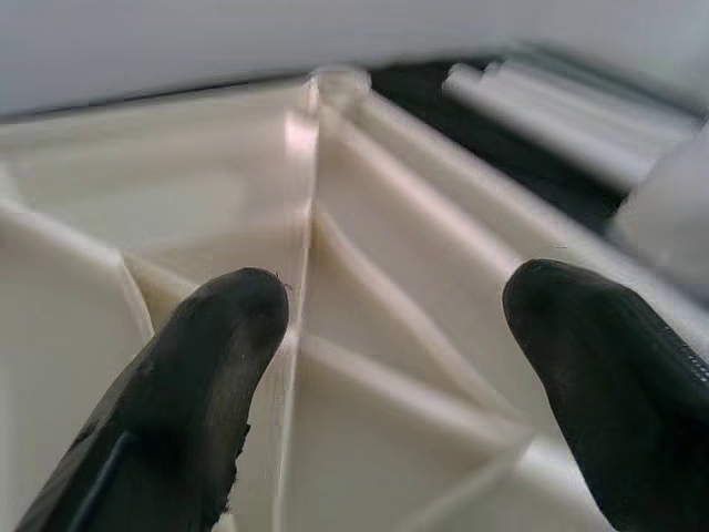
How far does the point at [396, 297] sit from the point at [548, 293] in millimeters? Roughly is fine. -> 161 mm.
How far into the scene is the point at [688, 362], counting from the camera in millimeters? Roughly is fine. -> 61 mm.
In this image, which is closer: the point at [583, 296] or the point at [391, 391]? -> The point at [583, 296].
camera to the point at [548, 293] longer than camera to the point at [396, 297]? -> No.
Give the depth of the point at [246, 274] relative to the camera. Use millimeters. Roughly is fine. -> 93 mm.
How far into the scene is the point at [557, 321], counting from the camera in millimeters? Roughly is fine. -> 81 mm.
